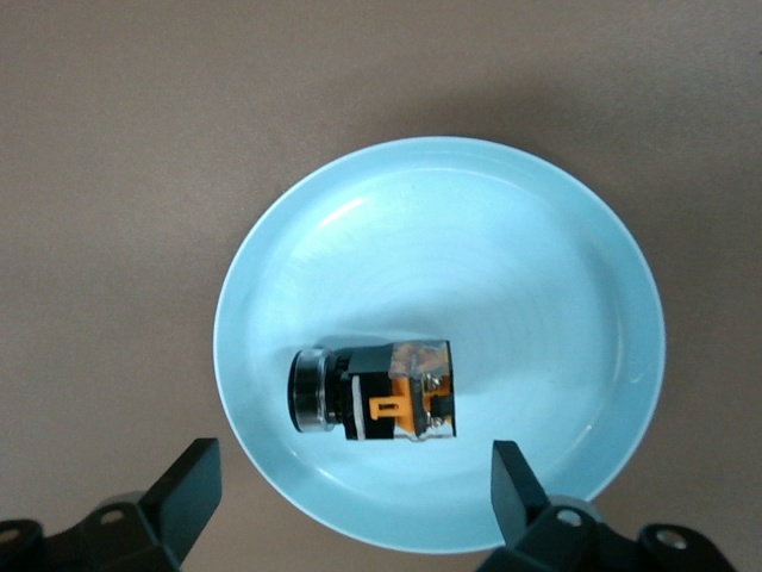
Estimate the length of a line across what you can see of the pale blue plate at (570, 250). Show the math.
Actual size ≈ 18.4 cm
Opposite edges: (239, 440), (636, 244)
Size in pixels = sqrt((636 - 239)^2 + (440 - 244)^2) = 443 px
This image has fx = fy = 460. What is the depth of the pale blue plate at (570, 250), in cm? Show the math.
Depth = focal length * actual size / size in pixels = 460 * 18.4 / 443 = 19.1 cm
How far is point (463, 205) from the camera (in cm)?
18.5
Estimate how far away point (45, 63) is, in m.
0.189
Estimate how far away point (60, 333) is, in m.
0.221
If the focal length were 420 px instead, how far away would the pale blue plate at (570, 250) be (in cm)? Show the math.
Depth = focal length * actual size / size in pixels = 420 * 18.4 / 443 = 17.4 cm
